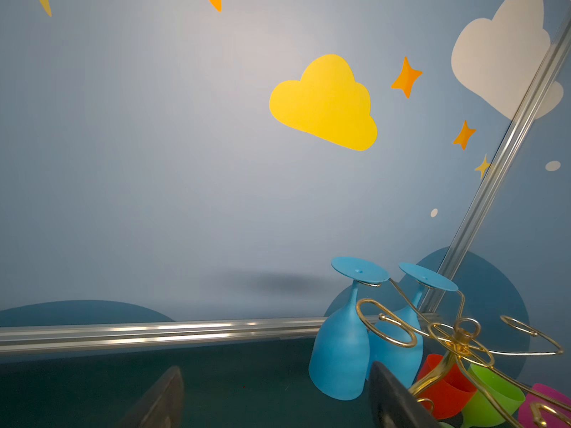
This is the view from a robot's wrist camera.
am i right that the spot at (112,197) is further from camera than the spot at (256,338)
No
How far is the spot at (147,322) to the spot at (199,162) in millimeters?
316 millimetres
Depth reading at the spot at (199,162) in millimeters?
404 millimetres
